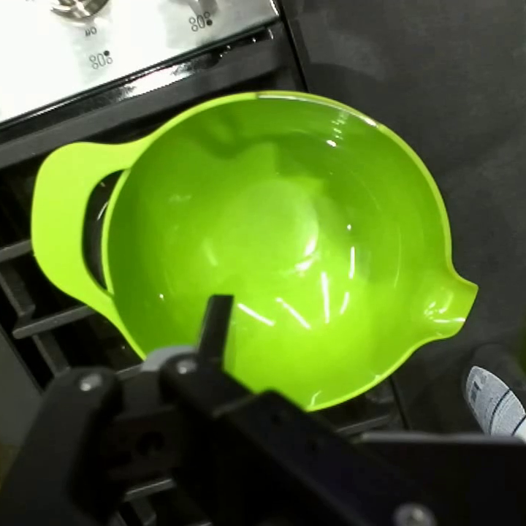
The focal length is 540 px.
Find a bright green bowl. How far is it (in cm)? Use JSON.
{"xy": [277, 209], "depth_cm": 35.7}
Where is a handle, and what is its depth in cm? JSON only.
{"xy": [79, 163], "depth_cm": 27.5}
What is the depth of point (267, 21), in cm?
34.6
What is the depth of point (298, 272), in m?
0.37
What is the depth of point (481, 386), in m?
0.52
